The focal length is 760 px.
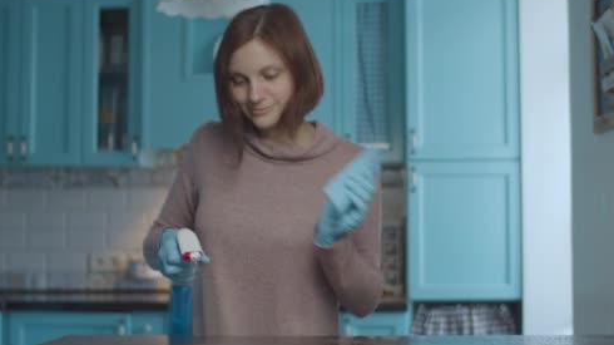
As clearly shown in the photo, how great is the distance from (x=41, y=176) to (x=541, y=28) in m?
2.39

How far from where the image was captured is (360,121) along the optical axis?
323 cm

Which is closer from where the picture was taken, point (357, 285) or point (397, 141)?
point (357, 285)

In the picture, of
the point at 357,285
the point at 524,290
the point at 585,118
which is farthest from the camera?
the point at 524,290

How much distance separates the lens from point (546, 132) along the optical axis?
10.2ft

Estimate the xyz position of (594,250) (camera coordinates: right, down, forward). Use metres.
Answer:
(0.77, 0.21, 2.02)

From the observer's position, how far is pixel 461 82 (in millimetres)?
3117

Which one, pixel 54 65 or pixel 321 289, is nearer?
pixel 321 289

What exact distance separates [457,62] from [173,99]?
1215 millimetres

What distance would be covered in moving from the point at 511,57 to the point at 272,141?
1907 millimetres

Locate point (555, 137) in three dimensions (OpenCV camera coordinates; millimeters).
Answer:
(1024, -145, 3104)

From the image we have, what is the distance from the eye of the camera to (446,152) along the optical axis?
308 cm

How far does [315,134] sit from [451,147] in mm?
1695

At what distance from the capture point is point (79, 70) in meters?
3.38

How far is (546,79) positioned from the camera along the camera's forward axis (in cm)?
312

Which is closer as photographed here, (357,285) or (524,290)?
(357,285)

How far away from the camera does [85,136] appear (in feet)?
11.0

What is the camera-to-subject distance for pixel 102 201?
364cm

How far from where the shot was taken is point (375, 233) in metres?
1.40

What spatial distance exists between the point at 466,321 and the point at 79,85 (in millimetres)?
1944

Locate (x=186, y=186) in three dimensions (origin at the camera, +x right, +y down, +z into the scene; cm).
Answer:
(-24, 3, 151)

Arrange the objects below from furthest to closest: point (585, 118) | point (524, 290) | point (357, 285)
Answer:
1. point (524, 290)
2. point (585, 118)
3. point (357, 285)

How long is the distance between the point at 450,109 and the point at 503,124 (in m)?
0.22
